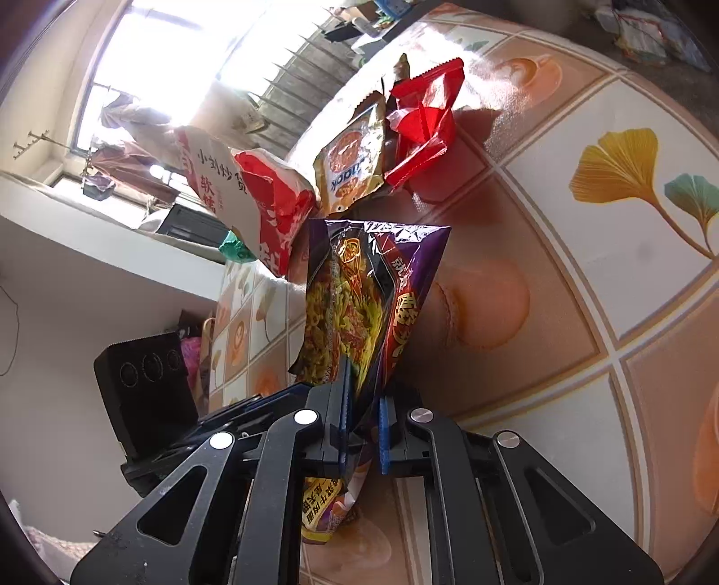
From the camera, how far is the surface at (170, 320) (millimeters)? Looks like 1197 millimeters.
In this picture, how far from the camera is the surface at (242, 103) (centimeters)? Roughly 150.6 centimeters from the viewpoint.
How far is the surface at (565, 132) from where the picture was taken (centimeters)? Depth: 7.4 centimeters.
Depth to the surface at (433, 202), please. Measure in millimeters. Depth: 127 millimeters.
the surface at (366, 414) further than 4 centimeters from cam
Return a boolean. true
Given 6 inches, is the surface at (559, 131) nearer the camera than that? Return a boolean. true
